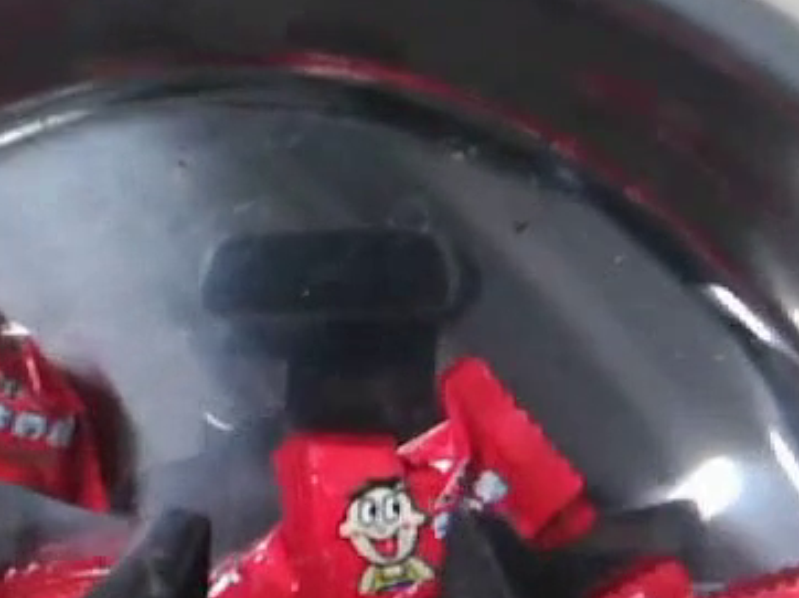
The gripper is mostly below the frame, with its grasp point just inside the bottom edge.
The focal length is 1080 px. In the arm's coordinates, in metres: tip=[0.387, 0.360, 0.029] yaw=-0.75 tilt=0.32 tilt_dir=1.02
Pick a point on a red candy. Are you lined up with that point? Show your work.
Red candy: pixel (376, 521)
Spot straight below the gripper: (341, 525)
Error right in the image ≈ 0.005 m
Error up in the image ≈ 0.001 m
Image right, in the arm's axes = (cos(yaw), sin(yaw)) = (cos(-0.75), sin(-0.75)) = (0.732, -0.682)
Image up, in the arm's axes = (-sin(yaw), cos(yaw)) = (0.682, 0.732)
Move = error right * image right + error up * image up = 0.005 * (0.732, -0.682) + 0.001 * (0.682, 0.732) = (0.004, -0.003) m
New position = tip + move = (0.387, 0.360) + (0.004, -0.003) = (0.391, 0.357) m
Length of the move = sqrt(0.004^2 + (-0.003)^2) = 0.005 m
Lined up (within 0.02 m)? 0.005 < 0.02, so yes
